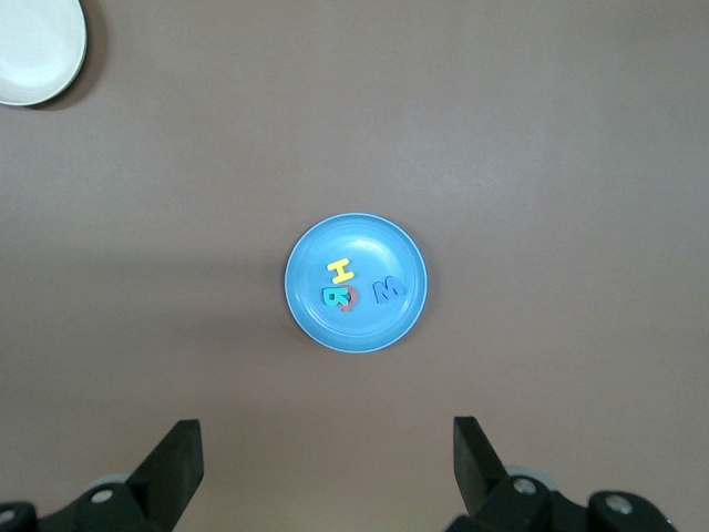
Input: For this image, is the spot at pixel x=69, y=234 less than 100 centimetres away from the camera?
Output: yep
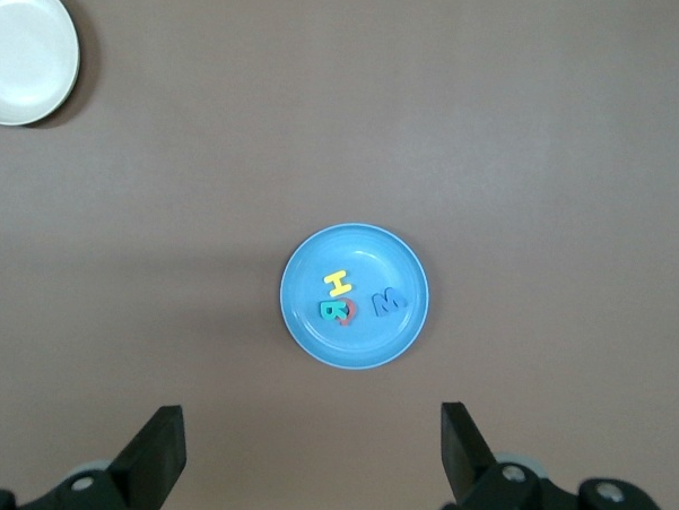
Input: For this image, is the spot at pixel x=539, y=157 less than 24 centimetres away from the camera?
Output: nope
